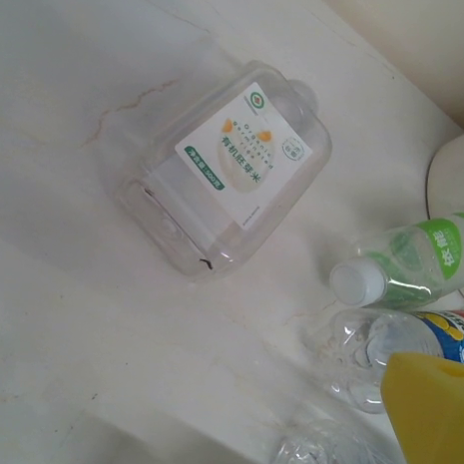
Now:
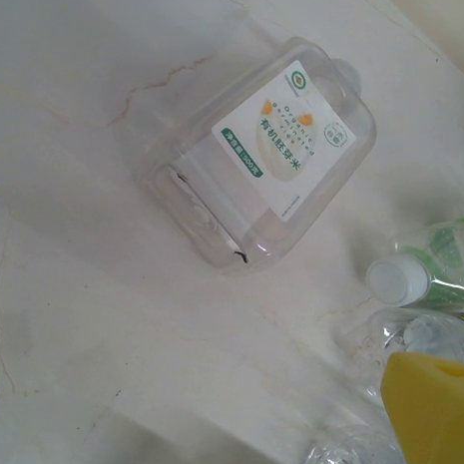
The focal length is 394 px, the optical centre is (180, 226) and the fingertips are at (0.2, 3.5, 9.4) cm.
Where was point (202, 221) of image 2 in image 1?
[169, 232]
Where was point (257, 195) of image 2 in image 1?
[220, 206]
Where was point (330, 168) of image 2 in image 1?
[288, 179]
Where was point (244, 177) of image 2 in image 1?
[207, 190]
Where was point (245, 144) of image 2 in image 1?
[208, 160]
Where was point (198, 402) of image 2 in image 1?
[172, 404]
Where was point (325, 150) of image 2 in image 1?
[284, 163]
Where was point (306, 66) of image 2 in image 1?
[264, 87]
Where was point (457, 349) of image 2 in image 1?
[411, 345]
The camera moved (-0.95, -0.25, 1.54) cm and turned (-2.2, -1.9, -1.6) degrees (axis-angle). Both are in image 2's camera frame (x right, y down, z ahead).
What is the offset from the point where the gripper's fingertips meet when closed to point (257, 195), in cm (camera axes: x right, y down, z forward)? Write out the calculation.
In image 1: (220, 206)
Lens distortion: small
With the camera's turn undone = (220, 206) rotated by (2.2, 1.9, 1.6) degrees = (234, 192)
Shift in x = 234 - 257 = -23 px
Pixels from centre = 234 - 180 = 54 px
Depth = (focal length × move right - pixels from centre × move ahead) / shift = (394 × (-0.95) - 54 × 1.54) / (-23) = (-374.3 - 83.16) / (-23) = -457.46 / (-23) = 19.9 cm
Right of the camera = (x - centre x) × depth / focal length = (257 - 180) × 19.9 / 394 = 3.9 cm
Down from the camera = (y - centre y) × depth / focal length = (195 - 226) × 19.9 / 394 = -1.6 cm
From the fingertips = (right, down, depth) - fingertips = (3.9, -1.6, 19.9) - (0.2, 3.5, 9.4) = (3.7, -5.1, 10.5) cm
Would the fingertips close on that exact spot? no
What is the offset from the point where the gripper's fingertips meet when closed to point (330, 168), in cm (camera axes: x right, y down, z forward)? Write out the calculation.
In image 1: (288, 179)
Lens distortion: small
With the camera's turn undone = (288, 179) rotated by (2.2, 1.9, 1.6) degrees = (304, 166)
Shift in x = 304 - 330 = -26 px
Pixels from centre = 304 - 180 = 124 px
Depth = (focal length × move right - pixels from centre × move ahead) / shift = (394 × (-0.95) - 124 × 1.54) / (-26) = (-374.3 - 190.96) / (-26) = -565.26 / (-26) = 21.7 cm
Right of the camera = (x - centre x) × depth / focal length = (330 - 180) × 21.7 / 394 = 8.3 cm
Down from the camera = (y - centre y) × depth / focal length = (168 - 226) × 21.7 / 394 = -3.2 cm
From the fingertips = (right, down, depth) - fingertips = (8.3, -3.2, 21.7) - (0.2, 3.5, 9.4) = (8.1, -6.7, 12.3) cm
Would the fingertips close on that exact spot? no
